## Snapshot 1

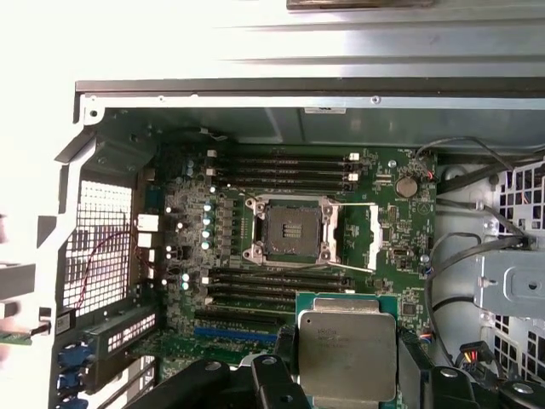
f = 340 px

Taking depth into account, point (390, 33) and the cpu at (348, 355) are 34 cm apart.
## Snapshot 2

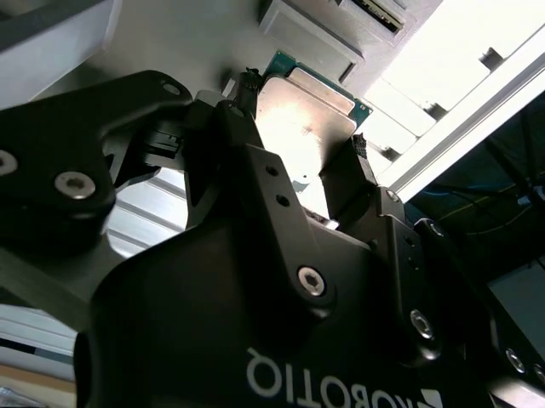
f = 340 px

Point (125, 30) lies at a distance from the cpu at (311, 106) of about 12 cm.
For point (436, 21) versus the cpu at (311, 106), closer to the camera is the cpu at (311, 106).
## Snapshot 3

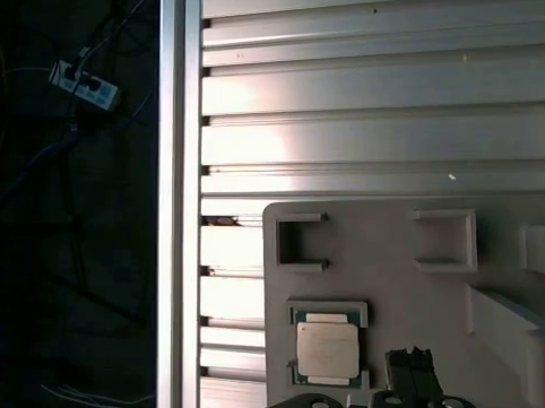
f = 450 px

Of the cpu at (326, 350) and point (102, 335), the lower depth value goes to the cpu at (326, 350).
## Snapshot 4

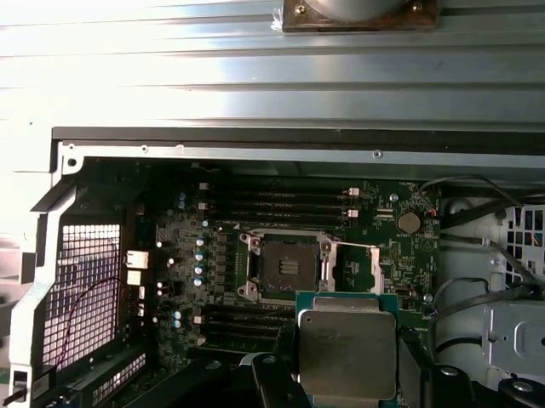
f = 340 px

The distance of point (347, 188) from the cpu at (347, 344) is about 21 cm.
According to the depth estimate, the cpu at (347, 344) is 15 cm from the camera.
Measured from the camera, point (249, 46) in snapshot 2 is 19 cm away.
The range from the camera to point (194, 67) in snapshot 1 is 39 cm.
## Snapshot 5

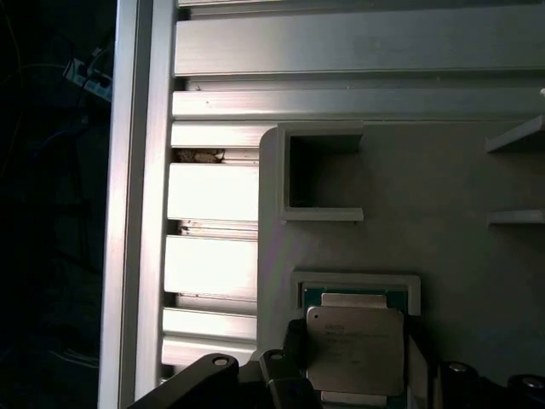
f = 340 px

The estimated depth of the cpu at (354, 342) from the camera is 14 cm.
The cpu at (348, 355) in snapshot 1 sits 15 cm from the camera.
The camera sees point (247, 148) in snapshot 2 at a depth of 10 cm.
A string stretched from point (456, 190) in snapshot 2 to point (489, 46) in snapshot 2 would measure 116 cm.
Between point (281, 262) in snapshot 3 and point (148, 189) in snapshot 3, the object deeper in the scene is point (148, 189) in snapshot 3.
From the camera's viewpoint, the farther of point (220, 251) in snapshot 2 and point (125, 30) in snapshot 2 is point (125, 30) in snapshot 2.
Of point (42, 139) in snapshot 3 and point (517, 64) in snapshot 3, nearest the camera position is point (517, 64) in snapshot 3.
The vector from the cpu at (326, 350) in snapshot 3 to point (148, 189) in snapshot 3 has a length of 109 cm.
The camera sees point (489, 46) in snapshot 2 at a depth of 19 cm.
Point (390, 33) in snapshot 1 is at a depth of 36 cm.
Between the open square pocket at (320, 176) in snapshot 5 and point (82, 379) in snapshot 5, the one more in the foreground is the open square pocket at (320, 176) in snapshot 5.
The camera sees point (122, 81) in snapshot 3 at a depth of 134 cm.
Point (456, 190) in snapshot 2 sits 121 cm from the camera.
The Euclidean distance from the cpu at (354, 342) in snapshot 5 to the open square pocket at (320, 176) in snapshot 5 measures 8 cm.
